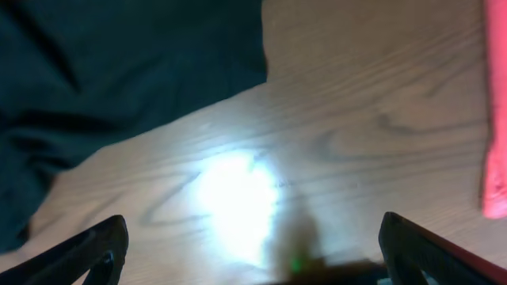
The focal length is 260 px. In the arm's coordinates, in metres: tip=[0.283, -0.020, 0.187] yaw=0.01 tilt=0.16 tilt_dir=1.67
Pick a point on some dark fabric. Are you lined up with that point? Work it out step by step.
Dark fabric: pixel (115, 64)
Spot straight below the gripper: (254, 125)
Gap right in the image ≈ -0.146 m
Gap up in the image ≈ 0.064 m
Image right, in the arm's axes = (cos(yaw), sin(yaw)) = (cos(0.01), sin(0.01)) = (1.000, 0.010)
Image up, in the arm's axes = (-sin(yaw), cos(yaw)) = (-0.010, 1.000)
Move = gap right * image right + gap up * image up = -0.146 * (1.000, 0.010) + 0.064 * (-0.010, 1.000) = (-0.147, 0.063) m
Target = tip + move = (0.283, -0.020) + (-0.147, 0.063) = (0.136, 0.043) m
Distance to move = sqrt((-0.147)^2 + 0.063^2) = 0.160 m
Lined up (within 0.02 m)? 0.160 >= 0.02, so no
